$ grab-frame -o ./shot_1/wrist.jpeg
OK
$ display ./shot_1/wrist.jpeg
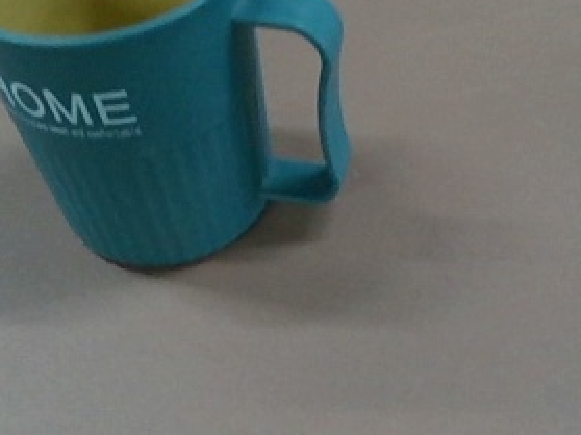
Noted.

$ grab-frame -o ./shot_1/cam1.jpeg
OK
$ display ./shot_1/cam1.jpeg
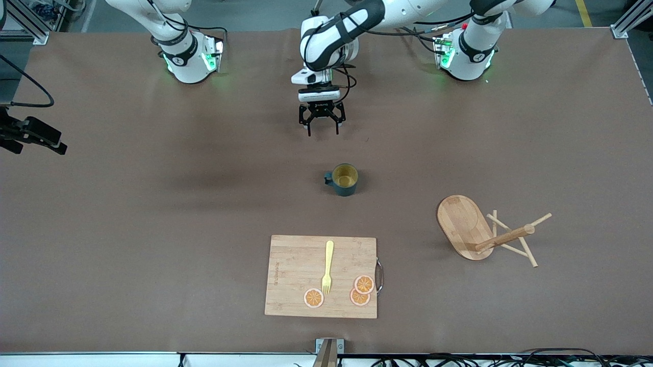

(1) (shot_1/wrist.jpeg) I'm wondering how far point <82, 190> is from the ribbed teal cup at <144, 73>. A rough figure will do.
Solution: Approximately 53 mm.
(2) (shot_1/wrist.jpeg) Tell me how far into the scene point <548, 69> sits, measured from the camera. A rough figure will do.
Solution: Approximately 324 mm.
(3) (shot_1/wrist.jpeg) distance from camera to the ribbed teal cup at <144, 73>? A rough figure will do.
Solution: Approximately 217 mm.
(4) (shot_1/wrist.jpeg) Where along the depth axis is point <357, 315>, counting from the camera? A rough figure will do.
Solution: Approximately 258 mm.
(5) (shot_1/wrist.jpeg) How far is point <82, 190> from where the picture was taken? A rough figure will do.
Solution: Approximately 253 mm.
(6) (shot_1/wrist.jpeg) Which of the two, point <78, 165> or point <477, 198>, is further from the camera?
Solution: Point <477, 198>.
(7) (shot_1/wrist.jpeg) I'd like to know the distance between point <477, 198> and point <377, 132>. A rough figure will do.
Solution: Approximately 50 mm.
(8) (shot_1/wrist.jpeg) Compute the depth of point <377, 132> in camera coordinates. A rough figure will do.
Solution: Approximately 311 mm.
